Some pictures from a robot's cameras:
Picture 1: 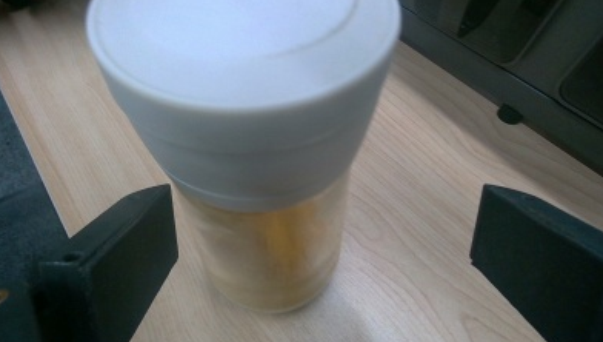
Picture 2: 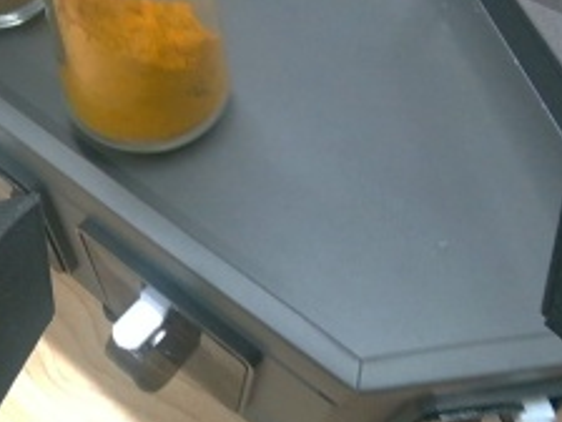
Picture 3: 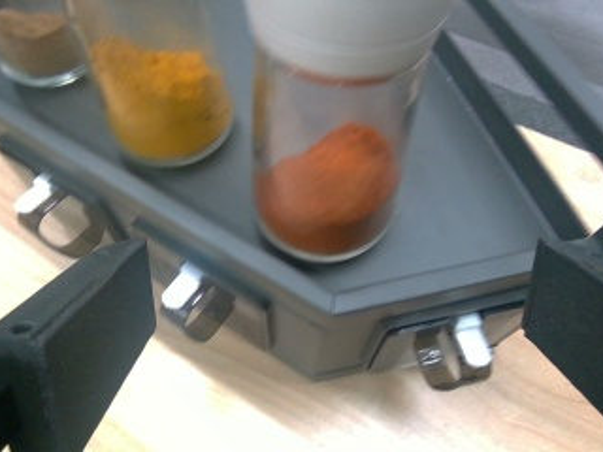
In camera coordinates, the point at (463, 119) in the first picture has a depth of 0.212 m.
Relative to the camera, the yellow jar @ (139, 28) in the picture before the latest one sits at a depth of 0.151 m.
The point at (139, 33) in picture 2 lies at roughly 0.152 m from the camera.
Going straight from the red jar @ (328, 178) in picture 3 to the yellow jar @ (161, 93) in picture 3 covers 0.081 m.
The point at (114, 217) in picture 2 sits 0.168 m from the camera.
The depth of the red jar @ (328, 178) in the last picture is 0.136 m.
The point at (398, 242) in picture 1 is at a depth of 0.165 m.
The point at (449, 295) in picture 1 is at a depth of 0.152 m.
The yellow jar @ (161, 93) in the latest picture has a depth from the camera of 0.165 m.
